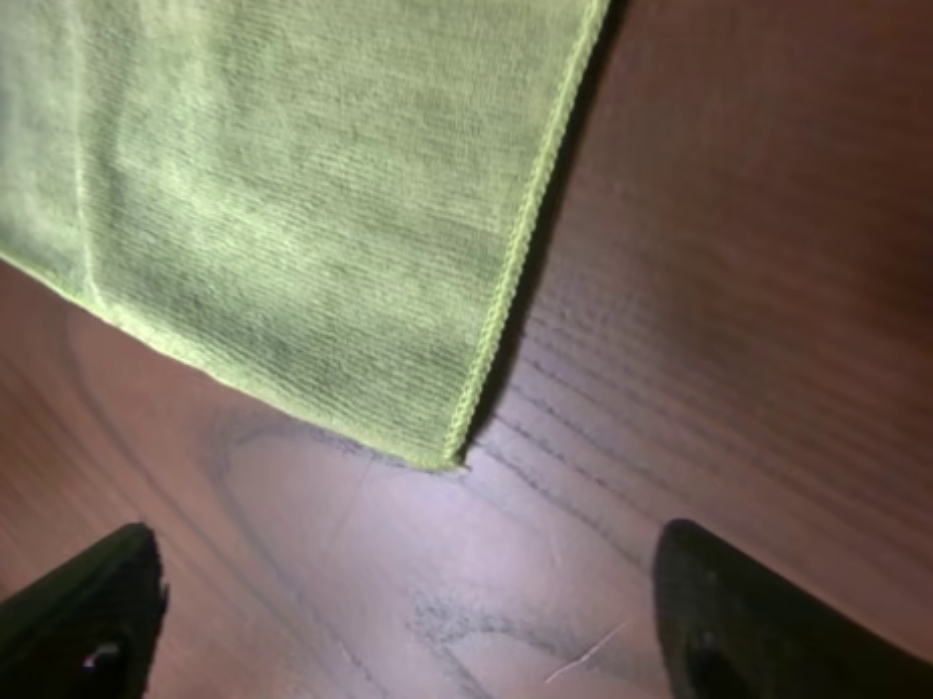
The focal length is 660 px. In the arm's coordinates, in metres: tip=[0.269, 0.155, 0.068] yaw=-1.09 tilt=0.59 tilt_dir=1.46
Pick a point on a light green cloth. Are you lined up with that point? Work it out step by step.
Light green cloth: at (246, 148)
Spot straight below the gripper: (555, 440)
Gap right in the image ≈ -0.097 m
Gap up in the image ≈ 0.079 m
Image right, in the arm's axes = (cos(yaw), sin(yaw)) = (cos(-1.09), sin(-1.09)) = (0.462, -0.887)
Image up, in the arm's axes = (-sin(yaw), cos(yaw)) = (0.887, 0.462)
Move = gap right × image right + gap up × image up = -0.097 × (0.462, -0.887) + 0.079 × (0.887, 0.462) = (0.025, 0.123) m
Target = tip + move = (0.269, 0.155) + (0.025, 0.123) = (0.294, 0.278) m
Distance to move = √(0.025² + 0.123²) = 0.126 m
Lined up (within 0.02 m)? 0.126 ≥ 0.02, so no
